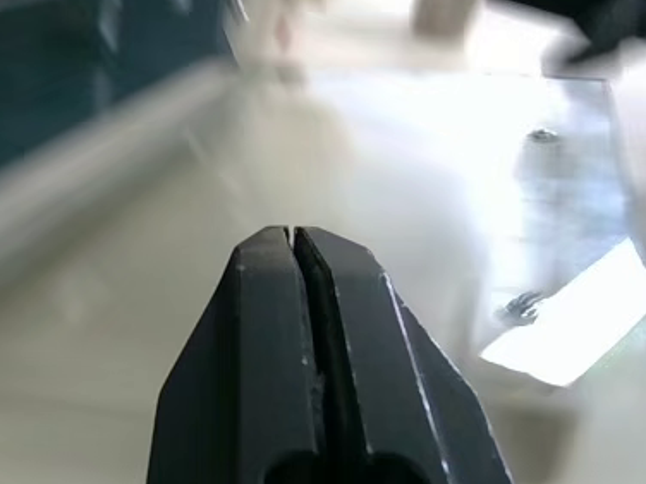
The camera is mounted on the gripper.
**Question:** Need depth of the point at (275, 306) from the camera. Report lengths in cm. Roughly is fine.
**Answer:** Estimated at 7 cm.

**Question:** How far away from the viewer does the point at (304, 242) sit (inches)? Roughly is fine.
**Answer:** Estimated at 3 in.

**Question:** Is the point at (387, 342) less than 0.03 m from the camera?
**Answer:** Nope

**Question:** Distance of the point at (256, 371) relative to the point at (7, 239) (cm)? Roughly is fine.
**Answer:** Looks like 19 cm.

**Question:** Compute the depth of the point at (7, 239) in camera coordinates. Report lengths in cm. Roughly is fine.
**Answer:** 22 cm from the camera.

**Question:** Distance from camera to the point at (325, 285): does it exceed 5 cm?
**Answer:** Yep

